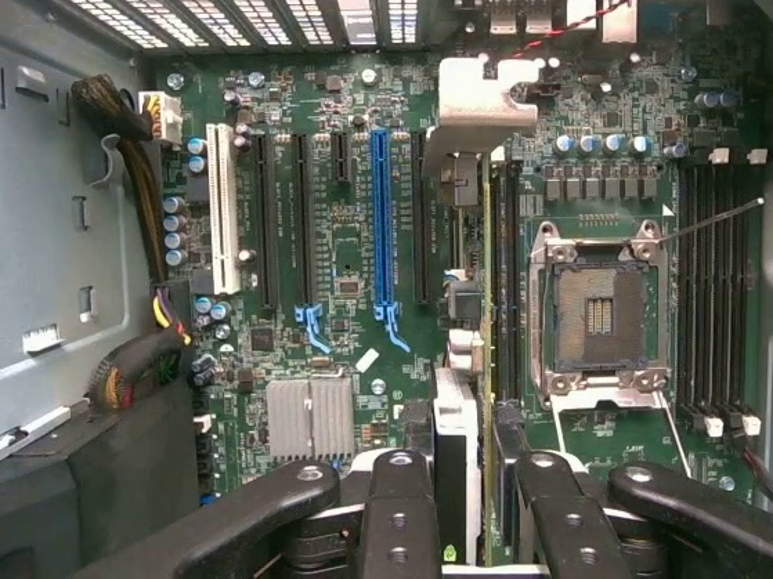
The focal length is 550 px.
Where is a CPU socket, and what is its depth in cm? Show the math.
Pixel: (596, 308)
Opposite edges: (596, 240), (599, 403)
Span in the image = √((599 − 596)² + (403 − 240)²) = 163 px
Physical span ≈ 8.6 cm
Depth = focal length × physical span ÷ span in the image = 550 × 8.6 ÷ 163 = 29.0 cm
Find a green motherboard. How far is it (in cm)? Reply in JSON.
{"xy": [333, 270], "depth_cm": 29.0}
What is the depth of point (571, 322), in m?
0.29
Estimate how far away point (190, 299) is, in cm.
28.6
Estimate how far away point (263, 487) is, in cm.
9.5
